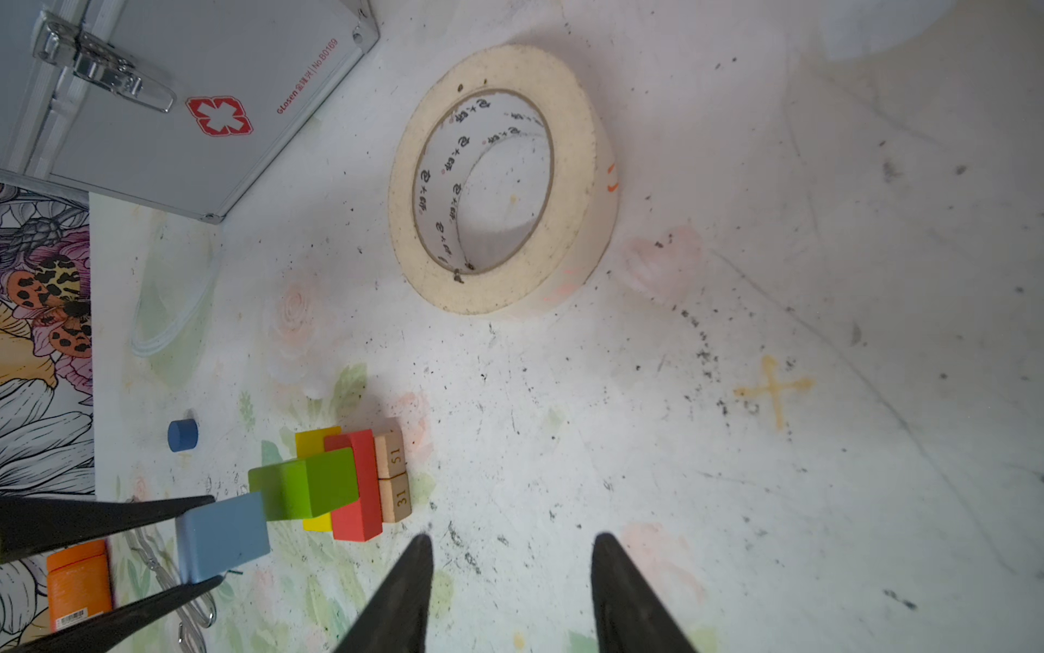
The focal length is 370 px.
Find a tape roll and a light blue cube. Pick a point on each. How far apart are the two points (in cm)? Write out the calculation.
Tape roll: at (509, 93), depth ≈ 16.4 cm
Light blue cube: at (223, 531), depth ≈ 17.6 cm
Offset in the image plane ≈ 23.4 cm
Depth offset = 17.6 - 16.4 = 1.2 cm
Straight-line distance = sqrt(offset in the image plane^2 + depth offset^2) = sqrt(23.4^2 + 1.2^2) = 23.4 cm
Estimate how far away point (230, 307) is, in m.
0.355
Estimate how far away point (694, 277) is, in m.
0.159
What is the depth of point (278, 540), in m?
0.310
